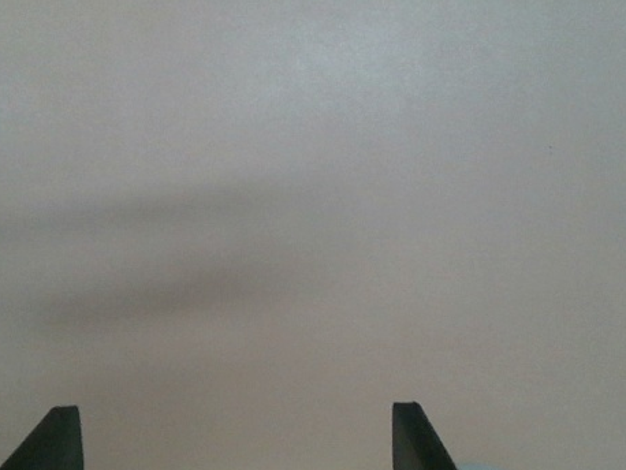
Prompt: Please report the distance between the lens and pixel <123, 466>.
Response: around 657 mm

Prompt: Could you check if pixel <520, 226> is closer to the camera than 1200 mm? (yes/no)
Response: yes

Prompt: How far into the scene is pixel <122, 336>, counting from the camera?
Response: around 621 mm

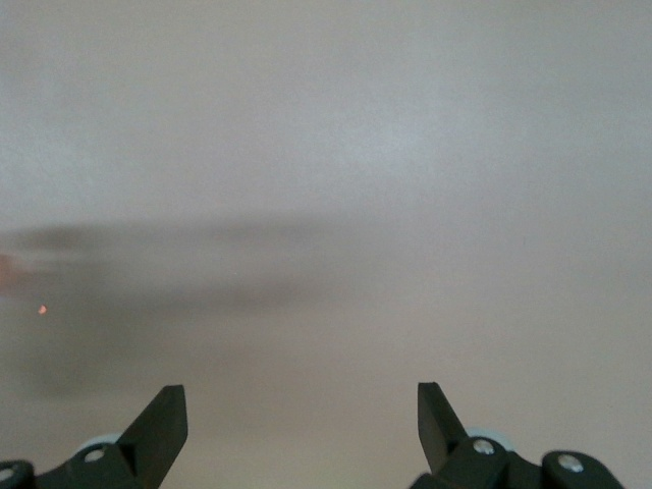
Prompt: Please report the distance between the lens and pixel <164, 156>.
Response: around 567 mm

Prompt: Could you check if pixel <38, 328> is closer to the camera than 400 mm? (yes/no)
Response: no

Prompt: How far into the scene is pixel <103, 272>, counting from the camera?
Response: around 596 mm

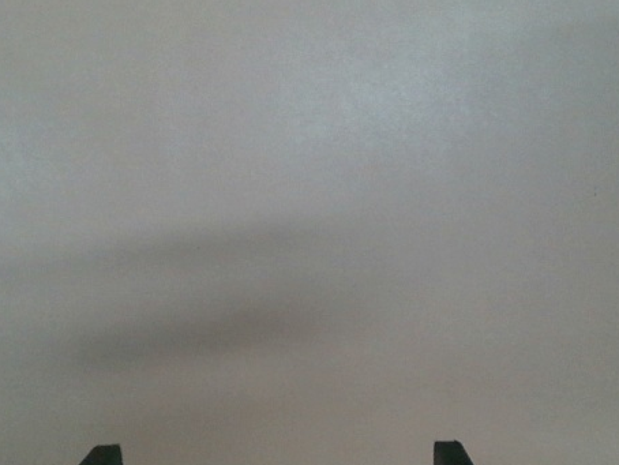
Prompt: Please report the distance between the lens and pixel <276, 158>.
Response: around 590 mm

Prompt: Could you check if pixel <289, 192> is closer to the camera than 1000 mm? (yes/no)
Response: yes

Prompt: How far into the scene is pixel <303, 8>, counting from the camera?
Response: around 567 mm

